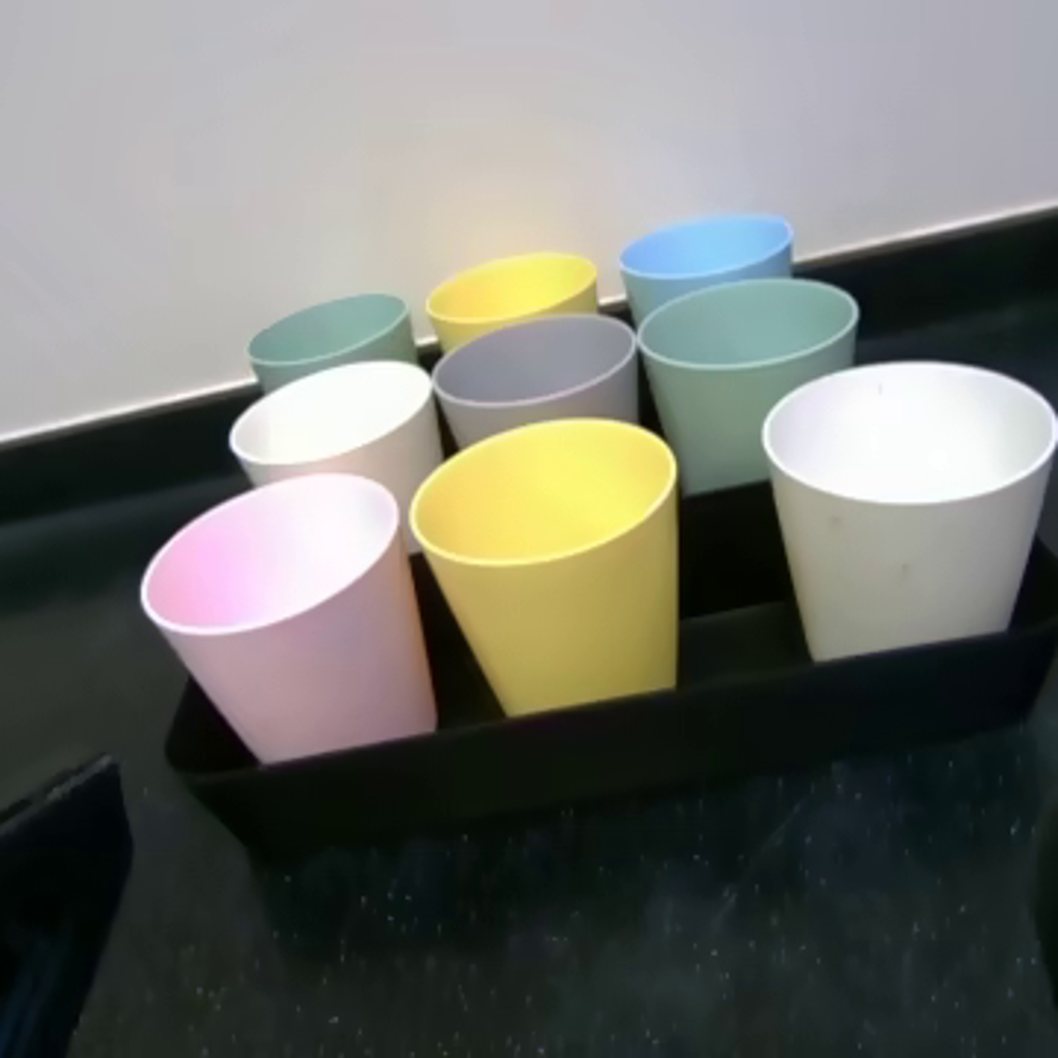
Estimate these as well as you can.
> From the camera, which is not to the right of the other, the pink cup at pixel <277, 577> or the white cup at pixel <912, 445>?
The pink cup.
> If the image were rotated by two quarter turns, would the black tray at pixel <768, 709> sit on the right or left?
Left.
> Because of the white cup at pixel <912, 445>, which side of the frame is the risky lane, right or left?
Right.
> For a person standing opposite the camera and facing it, which side of the yellow cup at pixel <545, 524> is the pink cup at pixel <277, 577> on from their point of view, left or right?
Right.
